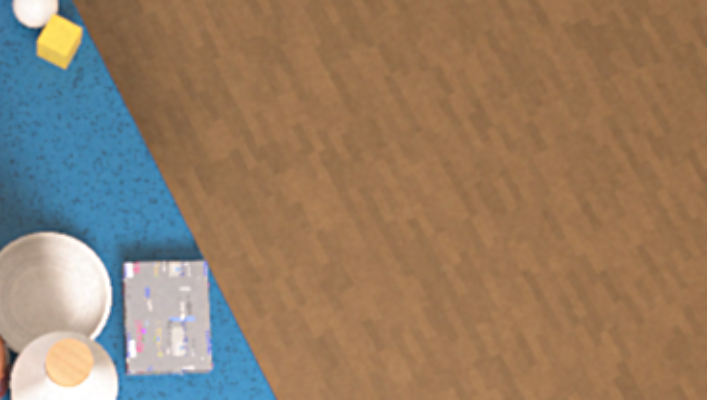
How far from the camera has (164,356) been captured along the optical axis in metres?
1.15

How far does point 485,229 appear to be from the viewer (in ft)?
6.89

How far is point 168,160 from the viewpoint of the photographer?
6.614 feet

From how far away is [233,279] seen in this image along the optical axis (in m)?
1.99

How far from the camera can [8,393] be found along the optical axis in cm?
113.6

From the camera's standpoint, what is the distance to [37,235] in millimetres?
1148
